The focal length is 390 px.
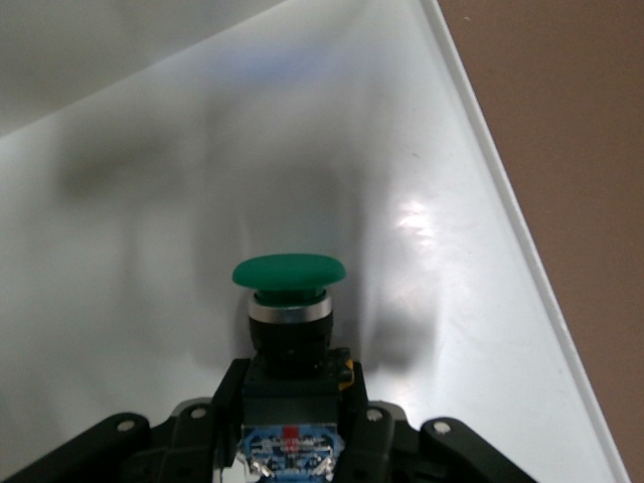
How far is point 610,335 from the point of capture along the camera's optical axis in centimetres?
17.0

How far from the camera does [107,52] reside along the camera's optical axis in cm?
15.2

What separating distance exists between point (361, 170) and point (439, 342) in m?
0.080

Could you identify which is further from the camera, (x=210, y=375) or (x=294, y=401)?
(x=210, y=375)

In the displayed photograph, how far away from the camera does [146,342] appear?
0.170 m

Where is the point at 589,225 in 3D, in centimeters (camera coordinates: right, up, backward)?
(11.4, 0.7, -16.7)

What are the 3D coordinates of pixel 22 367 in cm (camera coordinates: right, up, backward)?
(-13.5, -5.6, -17.2)

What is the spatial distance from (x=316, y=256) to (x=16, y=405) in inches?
6.04

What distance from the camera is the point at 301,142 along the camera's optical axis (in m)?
0.159

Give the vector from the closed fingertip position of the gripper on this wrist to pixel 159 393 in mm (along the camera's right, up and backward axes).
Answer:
(-62, -7, -8)

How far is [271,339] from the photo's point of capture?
5.41 inches

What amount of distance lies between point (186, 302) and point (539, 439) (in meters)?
0.165

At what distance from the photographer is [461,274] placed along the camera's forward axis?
0.535 ft

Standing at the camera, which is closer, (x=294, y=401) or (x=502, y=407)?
(x=294, y=401)

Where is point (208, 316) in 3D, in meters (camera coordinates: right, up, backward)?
(-0.050, -0.032, -0.168)

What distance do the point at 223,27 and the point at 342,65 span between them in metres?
0.050

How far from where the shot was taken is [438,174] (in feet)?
0.523

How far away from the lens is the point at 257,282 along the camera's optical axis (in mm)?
139

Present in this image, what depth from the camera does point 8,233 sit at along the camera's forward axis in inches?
6.59

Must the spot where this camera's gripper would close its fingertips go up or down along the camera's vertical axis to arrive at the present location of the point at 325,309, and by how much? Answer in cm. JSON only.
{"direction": "up", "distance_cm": 3.6}

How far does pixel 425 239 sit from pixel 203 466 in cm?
11.4

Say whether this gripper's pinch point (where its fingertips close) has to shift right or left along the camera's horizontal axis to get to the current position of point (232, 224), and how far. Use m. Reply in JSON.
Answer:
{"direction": "left", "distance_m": 0.028}

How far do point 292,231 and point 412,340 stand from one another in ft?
0.226

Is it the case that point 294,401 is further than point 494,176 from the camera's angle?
No

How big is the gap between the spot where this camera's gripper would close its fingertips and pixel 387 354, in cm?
4.0
